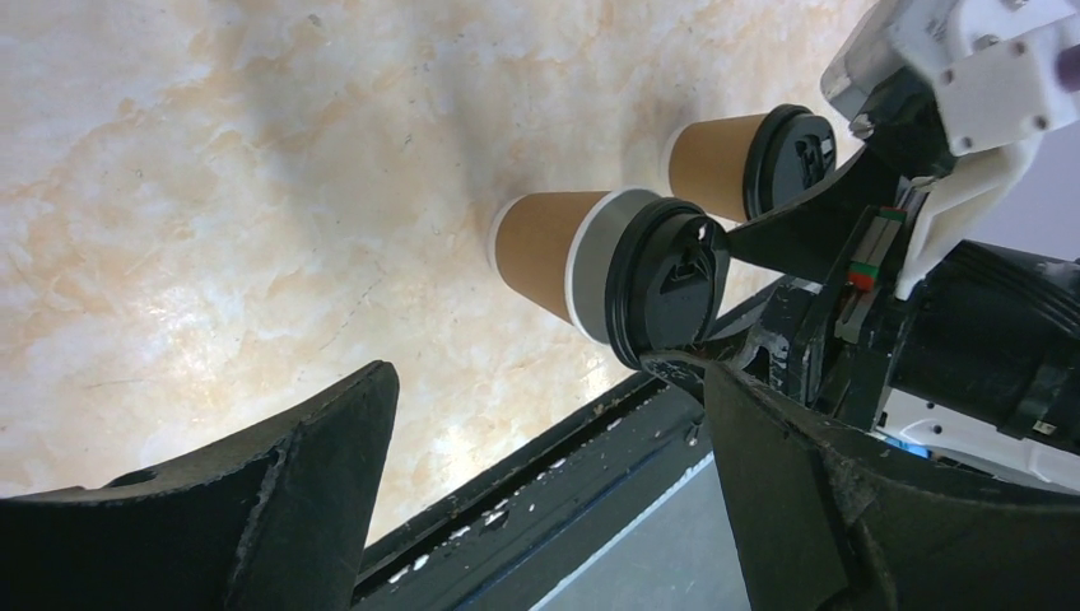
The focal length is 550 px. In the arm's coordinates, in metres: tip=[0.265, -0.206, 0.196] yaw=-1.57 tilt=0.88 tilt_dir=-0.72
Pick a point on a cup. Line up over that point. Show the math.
Cup: at (557, 229)
Where the gripper would land: (329, 274)
Offset right in the picture ~ 0.095 m
Offset up in the picture ~ 0.023 m
Picture right, in the arm's axes = (cos(yaw), sin(yaw)) = (cos(-1.57), sin(-1.57)) = (0.001, -1.000)
Picture up, in the arm's axes = (-sin(yaw), cos(yaw)) = (1.000, 0.001)
Move = offset right * picture right + offset up * picture up = 0.095 * (0.001, -1.000) + 0.023 * (1.000, 0.001) = (0.023, -0.095) m
Target = tip + move = (0.265, -0.206) + (0.023, -0.095) = (0.288, -0.301) m
Length of the move = sqrt(0.023**2 + (-0.095)**2) = 0.098 m
Already lined up (within 0.02 m)? 0.098 >= 0.02, so no
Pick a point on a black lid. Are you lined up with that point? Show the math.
Black lid: at (792, 147)
Where the gripper would land: (329, 274)
Offset right in the picture ~ 0.267 m
Offset up in the picture ~ 0.068 m
Picture right, in the arm's axes = (cos(yaw), sin(yaw)) = (cos(-1.57), sin(-1.57)) = (0.001, -1.000)
Picture up, in the arm's axes = (-sin(yaw), cos(yaw)) = (1.000, 0.001)
Move = offset right * picture right + offset up * picture up = 0.267 * (0.001, -1.000) + 0.068 * (1.000, 0.001) = (0.068, -0.267) m
Target = tip + move = (0.265, -0.206) + (0.068, -0.267) = (0.333, -0.473) m
Length of the move = sqrt(0.068**2 + (-0.267)**2) = 0.276 m
Lined up (within 0.02 m)? 0.276 >= 0.02, so no
